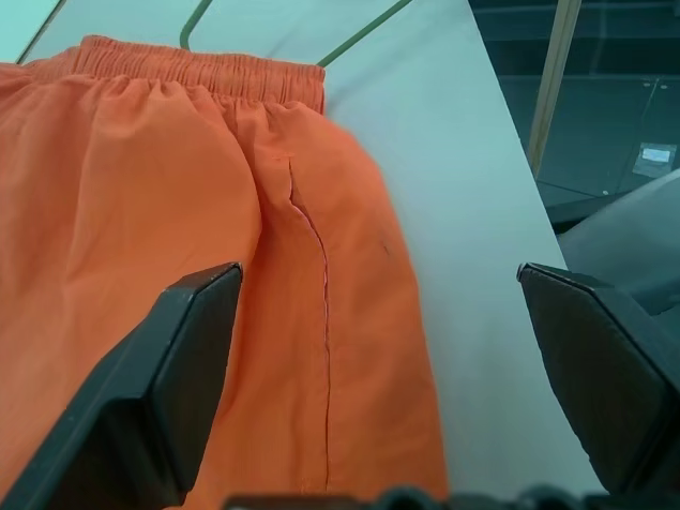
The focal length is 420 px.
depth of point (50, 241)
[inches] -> 7 inches.
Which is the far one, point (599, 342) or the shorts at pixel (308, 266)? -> The shorts at pixel (308, 266).
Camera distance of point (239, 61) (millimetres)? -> 206 millimetres.
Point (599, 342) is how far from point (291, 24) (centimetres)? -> 31 centimetres.
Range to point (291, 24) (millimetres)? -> 309 millimetres.
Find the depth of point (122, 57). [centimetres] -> 20 centimetres.
